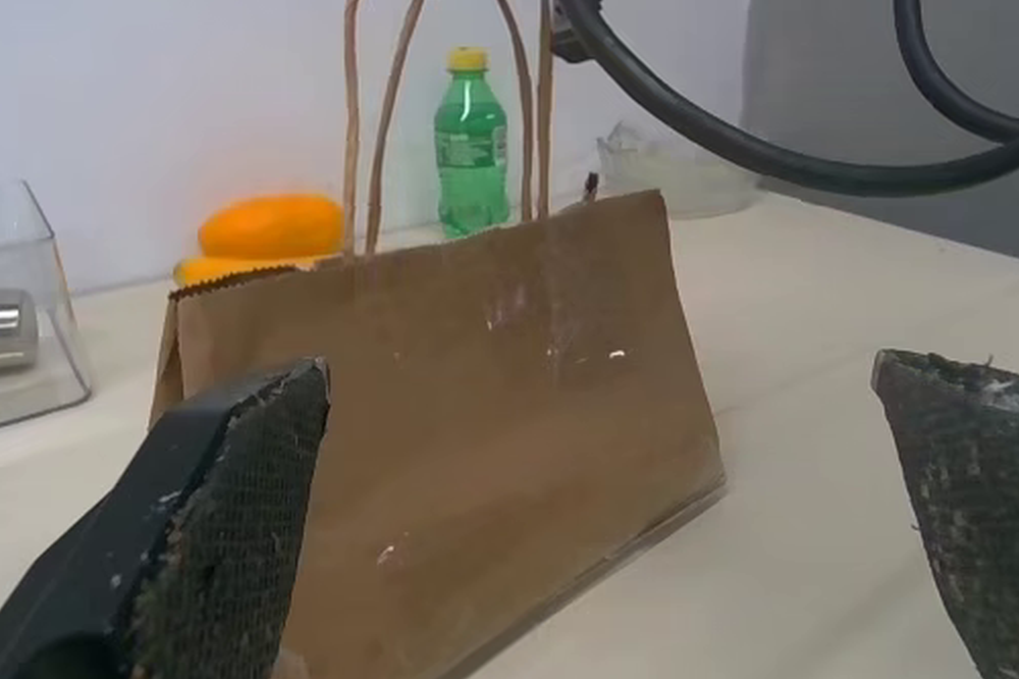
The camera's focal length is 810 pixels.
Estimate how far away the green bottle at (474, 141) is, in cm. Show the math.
True size: about 5.8 cm
Opposite edges: (437, 143), (506, 141)
Size in the image = sqrt((506 - 437)^2 + (143 - 141)^2) = 69 px
Depth = focal length * true size / size in the image = 810 * 5.8 / 69 = 68.1 cm
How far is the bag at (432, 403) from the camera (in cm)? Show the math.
True size: about 14.1 cm
Opposite edges: (395, 252), (494, 651)
Size in the image = sqrt((494 - 395)^2 + (651 - 252)^2) = 411 px
Depth = focal length * true size / size in the image = 810 * 14.1 / 411 = 27.8 cm
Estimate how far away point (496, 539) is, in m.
0.27
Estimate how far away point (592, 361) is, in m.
0.31
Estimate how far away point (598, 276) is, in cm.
31.3
